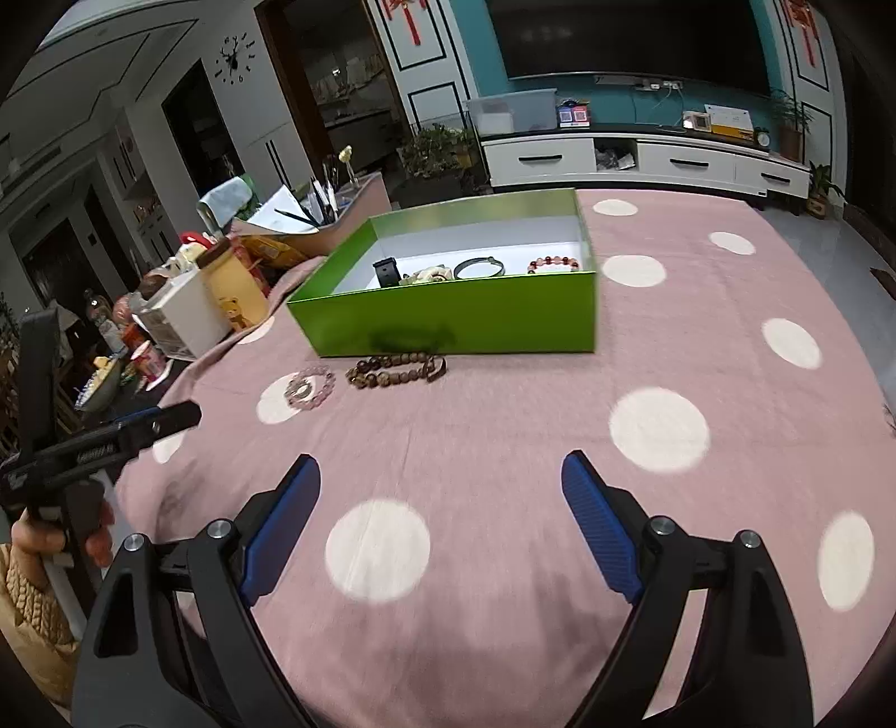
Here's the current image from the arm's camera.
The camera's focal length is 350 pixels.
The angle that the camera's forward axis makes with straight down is 48 deg.
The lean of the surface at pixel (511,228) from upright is 1 deg.
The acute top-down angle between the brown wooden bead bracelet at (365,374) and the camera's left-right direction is 6 deg.
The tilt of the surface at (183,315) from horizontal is 90 deg.
